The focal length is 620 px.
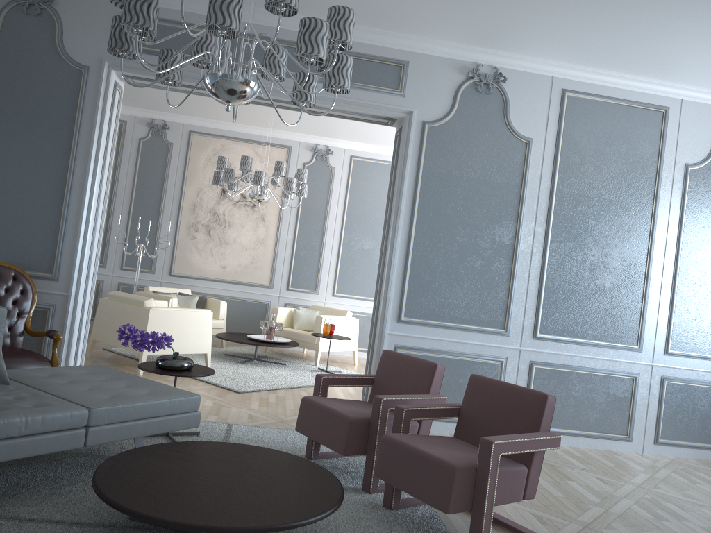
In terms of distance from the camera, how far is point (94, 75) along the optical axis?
161 inches

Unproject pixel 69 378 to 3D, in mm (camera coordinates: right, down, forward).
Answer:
(-1355, 583, 2920)

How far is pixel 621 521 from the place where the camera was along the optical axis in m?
3.01

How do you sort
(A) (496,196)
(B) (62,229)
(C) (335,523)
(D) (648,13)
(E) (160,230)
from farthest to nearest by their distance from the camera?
1. (E) (160,230)
2. (A) (496,196)
3. (B) (62,229)
4. (D) (648,13)
5. (C) (335,523)

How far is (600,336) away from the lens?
4513mm

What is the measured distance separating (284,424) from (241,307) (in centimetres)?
389

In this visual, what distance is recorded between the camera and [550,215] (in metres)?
4.47

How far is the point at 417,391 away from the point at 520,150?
6.92 ft

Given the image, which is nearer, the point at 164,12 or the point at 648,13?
the point at 648,13

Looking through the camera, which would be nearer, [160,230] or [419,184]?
[419,184]

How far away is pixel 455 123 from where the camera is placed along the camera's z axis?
173 inches

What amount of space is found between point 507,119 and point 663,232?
1452 millimetres

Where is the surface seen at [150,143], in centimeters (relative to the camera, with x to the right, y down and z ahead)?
(-256, -140, 768)

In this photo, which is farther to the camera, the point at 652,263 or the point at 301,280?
the point at 301,280

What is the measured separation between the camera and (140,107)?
752cm

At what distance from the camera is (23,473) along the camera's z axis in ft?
8.55

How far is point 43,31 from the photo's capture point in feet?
13.4

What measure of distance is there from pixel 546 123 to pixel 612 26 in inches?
34.1

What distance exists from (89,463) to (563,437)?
10.5ft

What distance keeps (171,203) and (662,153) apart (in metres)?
5.54

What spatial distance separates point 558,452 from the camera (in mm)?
4253

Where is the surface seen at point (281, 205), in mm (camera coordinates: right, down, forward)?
(-944, -638, 7856)

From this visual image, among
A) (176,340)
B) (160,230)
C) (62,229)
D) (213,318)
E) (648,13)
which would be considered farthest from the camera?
(160,230)
